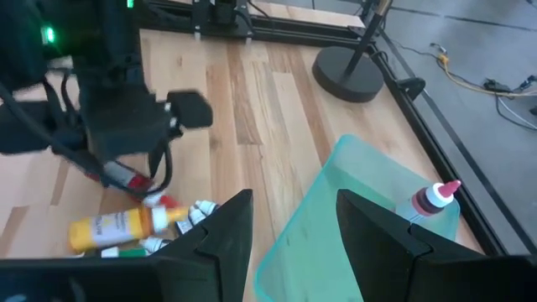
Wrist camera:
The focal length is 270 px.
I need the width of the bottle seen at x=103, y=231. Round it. I'd put it at 0.03 m.
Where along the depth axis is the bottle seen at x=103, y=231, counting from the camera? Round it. Looks like 0.28 m.
